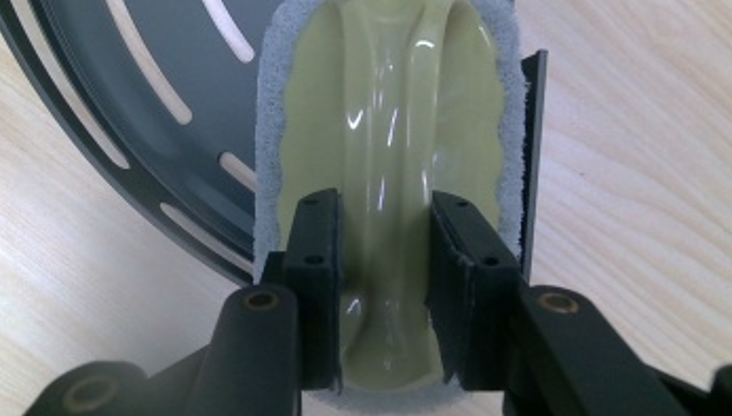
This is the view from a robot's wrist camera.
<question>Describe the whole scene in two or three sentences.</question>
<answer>A black two-fingered gripper is at the handle of a scrubber with a shiny olive-green plastic top and a grey sponge-like pad. Behind it is a dark grey, curved item with long slots cut through it. Everything is over a pale surface with a wood-grain pattern.</answer>
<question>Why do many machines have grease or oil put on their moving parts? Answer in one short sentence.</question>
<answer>It reduces friction and wear between the parts.</answer>
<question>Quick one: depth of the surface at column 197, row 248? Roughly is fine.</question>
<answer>The z-distance from the camera to the surface at column 197, row 248 is 18 centimeters.</answer>
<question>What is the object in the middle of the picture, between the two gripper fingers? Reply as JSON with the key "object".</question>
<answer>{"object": "scrubber with a green plastic handle"}</answer>
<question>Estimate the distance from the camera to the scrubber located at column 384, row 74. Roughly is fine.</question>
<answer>The picture puts the scrubber located at column 384, row 74 at a depth of 9 centimeters.</answer>
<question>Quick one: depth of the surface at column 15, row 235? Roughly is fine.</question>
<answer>The camera sees the surface at column 15, row 235 at a depth of 21 centimeters.</answer>
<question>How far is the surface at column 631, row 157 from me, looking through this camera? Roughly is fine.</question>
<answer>In camera coordinates, the surface at column 631, row 157 has a depth of 22 centimeters.</answer>
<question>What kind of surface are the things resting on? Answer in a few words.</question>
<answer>A light wood-grain surface</answer>
